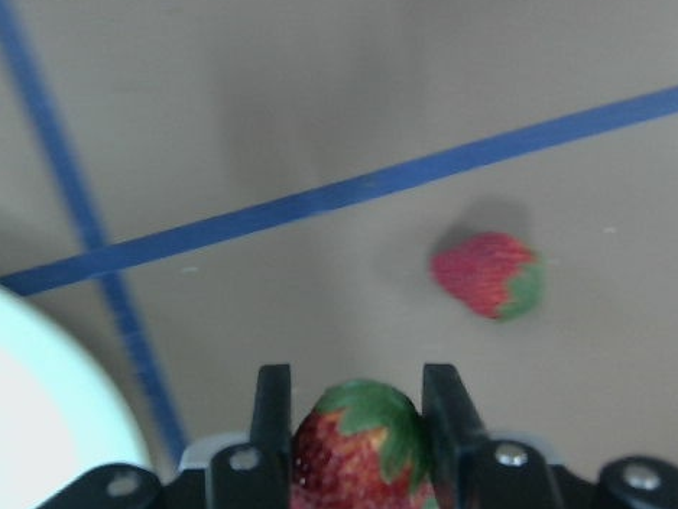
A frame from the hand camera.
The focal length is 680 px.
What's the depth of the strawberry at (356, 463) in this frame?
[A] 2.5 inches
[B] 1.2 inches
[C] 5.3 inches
[C]

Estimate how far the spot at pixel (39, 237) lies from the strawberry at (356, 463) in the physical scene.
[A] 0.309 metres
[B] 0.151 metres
[B]

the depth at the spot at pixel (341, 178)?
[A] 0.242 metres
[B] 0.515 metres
[A]

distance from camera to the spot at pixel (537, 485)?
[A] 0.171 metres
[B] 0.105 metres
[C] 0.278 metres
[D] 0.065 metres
[B]

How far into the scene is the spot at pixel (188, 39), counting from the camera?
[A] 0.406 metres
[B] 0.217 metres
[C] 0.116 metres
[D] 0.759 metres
[B]

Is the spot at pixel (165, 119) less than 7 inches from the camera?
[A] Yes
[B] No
[B]

